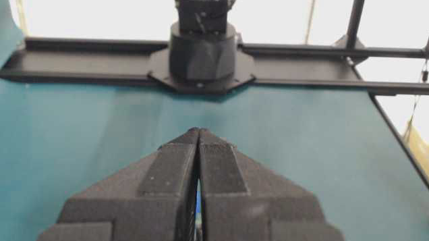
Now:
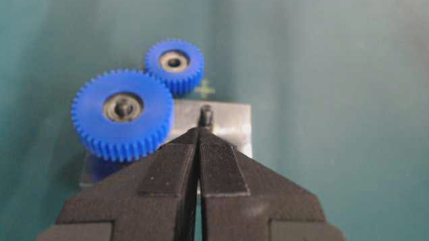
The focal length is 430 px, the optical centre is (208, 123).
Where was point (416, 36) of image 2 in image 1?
[390, 170]
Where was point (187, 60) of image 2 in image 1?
hidden
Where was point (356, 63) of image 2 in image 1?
[340, 194]
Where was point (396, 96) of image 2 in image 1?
[380, 220]
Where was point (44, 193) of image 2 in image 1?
out of view
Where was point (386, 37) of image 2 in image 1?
[364, 172]
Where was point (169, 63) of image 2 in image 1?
hidden
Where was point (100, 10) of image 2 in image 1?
[114, 165]
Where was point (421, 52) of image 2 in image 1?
[397, 182]
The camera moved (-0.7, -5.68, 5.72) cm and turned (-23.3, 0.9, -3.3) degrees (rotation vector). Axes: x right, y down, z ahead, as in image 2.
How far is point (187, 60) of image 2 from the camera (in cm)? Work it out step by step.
Same point in image 1: hidden, so can't triangulate
Depth by eye ≈ 45.3 cm
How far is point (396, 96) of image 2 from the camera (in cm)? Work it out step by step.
Same point in image 1: (380, 220)
Lens distortion: small
Without the rotation = (380, 220) rotated by (23.3, -0.9, 3.3) degrees = (369, 52)
Parallax in y = 52 - 96 = -44 px
Pixels from centre = 52 - 123 = -71 px
Depth = (focal length × move down - pixels from centre × move ahead) / parallax = (430 × (-5.68) - (-71) × 5.72) / (-44) = (-2442.4 - (-406.12)) / (-44) = -2036.28 / (-44) = 46.3 cm
